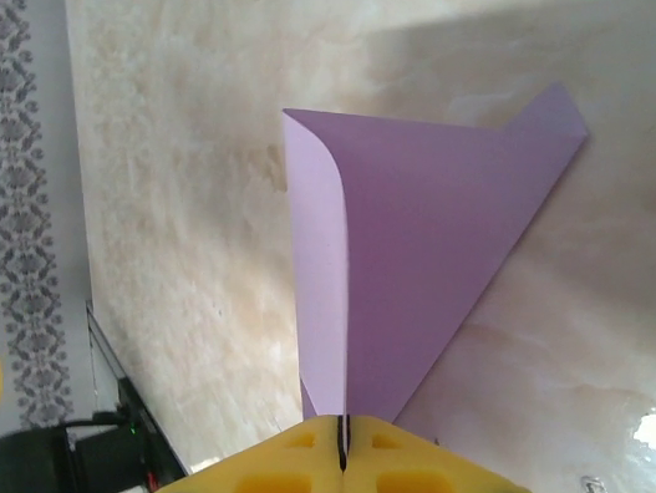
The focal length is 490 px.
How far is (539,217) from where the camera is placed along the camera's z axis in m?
0.122

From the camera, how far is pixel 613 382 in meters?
0.111

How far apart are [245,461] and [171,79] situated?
302mm

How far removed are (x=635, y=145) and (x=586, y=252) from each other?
26 millimetres

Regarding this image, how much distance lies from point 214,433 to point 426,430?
0.222 metres

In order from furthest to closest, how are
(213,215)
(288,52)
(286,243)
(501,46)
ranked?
1. (213,215)
2. (286,243)
3. (288,52)
4. (501,46)

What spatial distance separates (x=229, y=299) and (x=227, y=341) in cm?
3.0

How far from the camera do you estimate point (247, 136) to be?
247 mm

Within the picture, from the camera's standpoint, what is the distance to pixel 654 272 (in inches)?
3.98

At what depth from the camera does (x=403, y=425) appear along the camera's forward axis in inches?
6.87

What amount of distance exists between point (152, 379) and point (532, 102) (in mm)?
440

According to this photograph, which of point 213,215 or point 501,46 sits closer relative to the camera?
point 501,46

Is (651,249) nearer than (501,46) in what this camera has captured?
Yes

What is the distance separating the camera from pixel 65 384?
74.1 cm

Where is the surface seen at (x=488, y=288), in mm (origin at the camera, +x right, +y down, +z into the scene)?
(45, 12, 137)

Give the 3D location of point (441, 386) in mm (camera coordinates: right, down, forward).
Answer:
(37, 46, 157)

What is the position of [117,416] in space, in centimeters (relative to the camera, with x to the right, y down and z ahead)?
(-22.7, 18.3, 52.7)

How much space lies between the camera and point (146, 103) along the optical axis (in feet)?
1.231

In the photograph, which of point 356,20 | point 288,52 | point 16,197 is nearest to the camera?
point 356,20

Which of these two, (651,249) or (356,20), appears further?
(356,20)

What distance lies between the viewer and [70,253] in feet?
2.286

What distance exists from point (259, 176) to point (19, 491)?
0.358 metres

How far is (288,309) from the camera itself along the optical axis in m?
0.233
